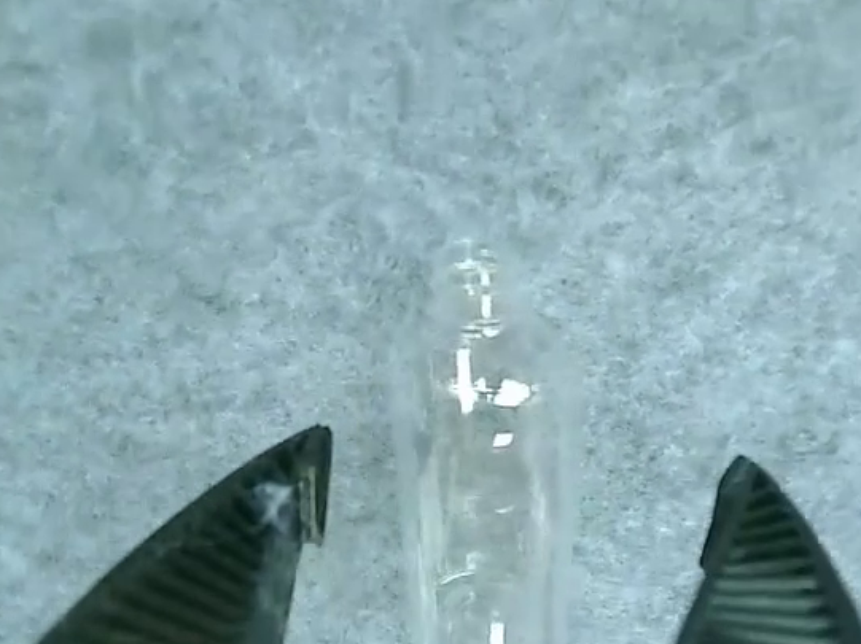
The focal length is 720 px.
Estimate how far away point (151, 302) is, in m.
0.176
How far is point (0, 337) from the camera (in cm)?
18.4
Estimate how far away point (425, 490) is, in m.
0.198
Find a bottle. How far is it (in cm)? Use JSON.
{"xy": [487, 406], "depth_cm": 18.4}
